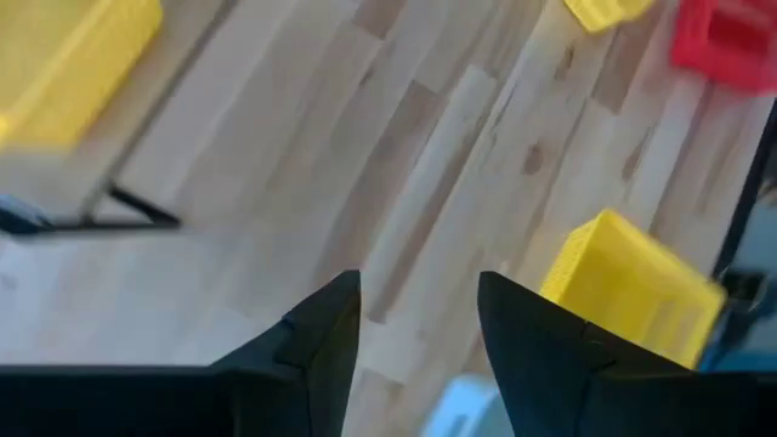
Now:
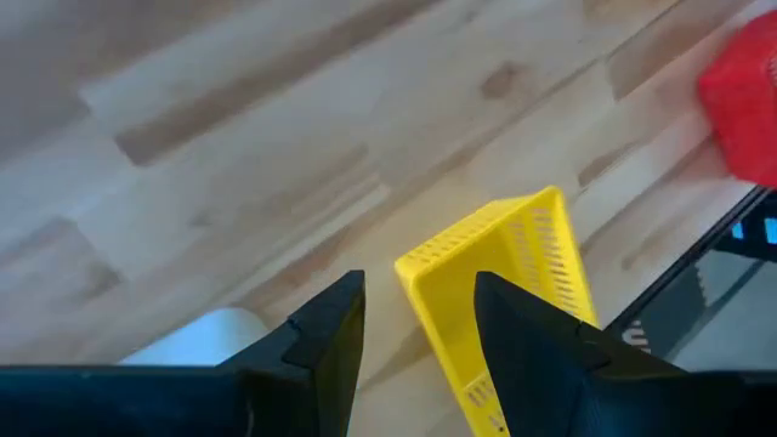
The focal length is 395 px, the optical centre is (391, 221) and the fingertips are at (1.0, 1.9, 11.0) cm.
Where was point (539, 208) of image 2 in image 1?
[604, 225]
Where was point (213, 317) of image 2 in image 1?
[456, 382]
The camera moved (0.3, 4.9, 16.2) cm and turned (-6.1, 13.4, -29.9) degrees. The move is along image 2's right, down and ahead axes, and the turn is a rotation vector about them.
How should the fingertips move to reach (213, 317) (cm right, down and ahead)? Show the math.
Same point in image 1: (456, 382)
Lens distortion: small
Corrected for the turn = (456, 382) rotated by (6.1, -13.4, 29.9) degrees = (290, 325)
Parallax in x = 290 - 213 = 77 px
Pixels from centre = 290 - 391 = -101 px
Depth = (focal length * move right - pixels from centre * move ahead) / parallax = (395 * 0.3 - (-101) * 16.2) / 77 = (118.5 - (-1636.2)) / 77 = 1754.7 / 77 = 22.8 cm
Right of the camera = (x - centre x) * depth / focal length = (213 - 391) * 22.8 / 395 = -10.3 cm
Down from the camera = (y - centre y) * depth / focal length = (317 - 221) * 22.8 / 395 = 5.5 cm
From the fingertips = (right, down, depth) - fingertips = (-10.3, 5.5, 22.8) - (1.0, 1.9, 11.0) = (-11.3, 3.6, 11.8) cm
Between the fingers? no
